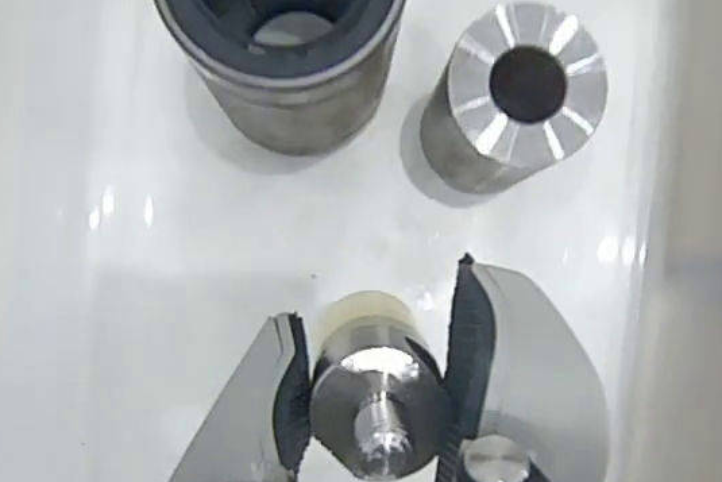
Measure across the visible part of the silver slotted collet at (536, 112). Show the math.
Real size ≈ 3.8 cm
Edge pixels: (447, 67), (590, 139)
Apparent size = √((590 − 447)² + (139 − 67)²) = 160 px
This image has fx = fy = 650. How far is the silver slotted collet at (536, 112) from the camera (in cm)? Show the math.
Distance = focal length × real size ÷ apparent size = 650 × 3.8 ÷ 160 = 15.4 cm
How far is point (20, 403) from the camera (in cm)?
19.3
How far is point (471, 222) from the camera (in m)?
0.202
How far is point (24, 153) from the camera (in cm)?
18.7
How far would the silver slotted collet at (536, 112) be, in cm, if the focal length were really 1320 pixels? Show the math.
Distance = focal length × real size ÷ apparent size = 1320 × 3.8 ÷ 160 = 31.4 cm
